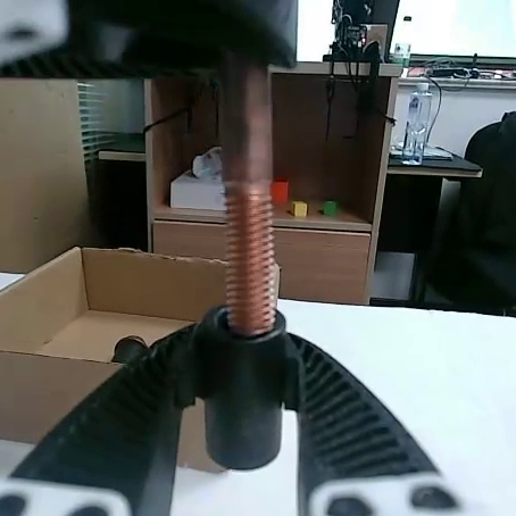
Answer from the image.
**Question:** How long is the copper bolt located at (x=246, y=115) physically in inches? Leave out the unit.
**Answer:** 2.4

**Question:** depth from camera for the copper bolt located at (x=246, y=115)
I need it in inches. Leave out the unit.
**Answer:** 4.4

